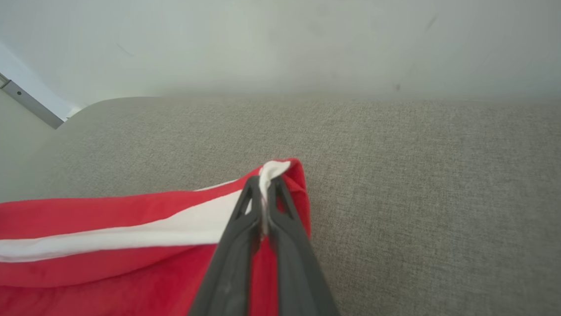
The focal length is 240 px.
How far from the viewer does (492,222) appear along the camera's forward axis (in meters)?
0.113

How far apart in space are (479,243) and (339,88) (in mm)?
272

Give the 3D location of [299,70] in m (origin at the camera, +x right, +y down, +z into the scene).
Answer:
(0.027, -0.124, 0.344)

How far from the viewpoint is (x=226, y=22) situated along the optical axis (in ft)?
1.058

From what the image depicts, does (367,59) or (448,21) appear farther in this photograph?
(367,59)

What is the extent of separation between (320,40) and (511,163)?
0.235 m

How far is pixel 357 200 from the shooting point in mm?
134

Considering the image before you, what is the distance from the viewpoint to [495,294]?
0.314ft

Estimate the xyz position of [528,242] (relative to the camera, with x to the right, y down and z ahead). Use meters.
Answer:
(0.108, 0.037, 0.105)

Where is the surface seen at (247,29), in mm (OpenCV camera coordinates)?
(-44, -172, 321)

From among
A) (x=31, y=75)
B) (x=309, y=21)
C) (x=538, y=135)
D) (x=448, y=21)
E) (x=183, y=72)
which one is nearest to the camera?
(x=538, y=135)

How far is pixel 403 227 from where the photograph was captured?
0.394 feet

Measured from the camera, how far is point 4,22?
0.523m

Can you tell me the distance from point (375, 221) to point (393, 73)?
0.238 m

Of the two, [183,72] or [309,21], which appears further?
[183,72]

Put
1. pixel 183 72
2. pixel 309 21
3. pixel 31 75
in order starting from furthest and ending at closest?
pixel 31 75 > pixel 183 72 > pixel 309 21

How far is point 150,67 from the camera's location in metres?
0.459

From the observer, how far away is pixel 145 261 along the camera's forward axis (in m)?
0.144

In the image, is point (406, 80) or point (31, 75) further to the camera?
point (31, 75)

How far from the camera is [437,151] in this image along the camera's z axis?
5.71 inches

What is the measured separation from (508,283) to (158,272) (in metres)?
0.174

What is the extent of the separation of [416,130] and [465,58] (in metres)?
0.170

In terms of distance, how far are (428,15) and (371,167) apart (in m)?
0.195
